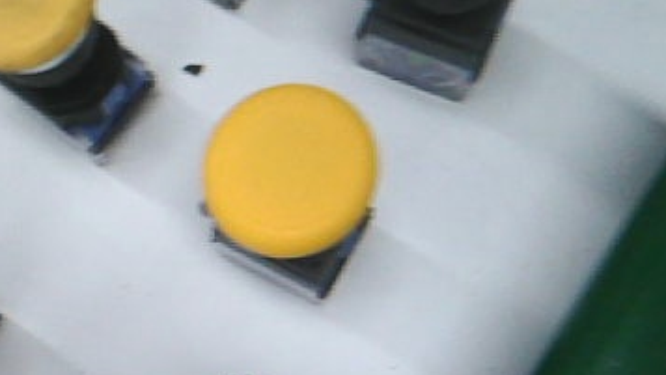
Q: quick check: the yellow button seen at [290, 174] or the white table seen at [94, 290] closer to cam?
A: It's the yellow button.
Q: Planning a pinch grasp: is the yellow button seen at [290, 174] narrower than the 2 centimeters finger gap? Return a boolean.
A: false
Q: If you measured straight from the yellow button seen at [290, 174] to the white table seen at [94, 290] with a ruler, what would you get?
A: I get 3.4 inches.
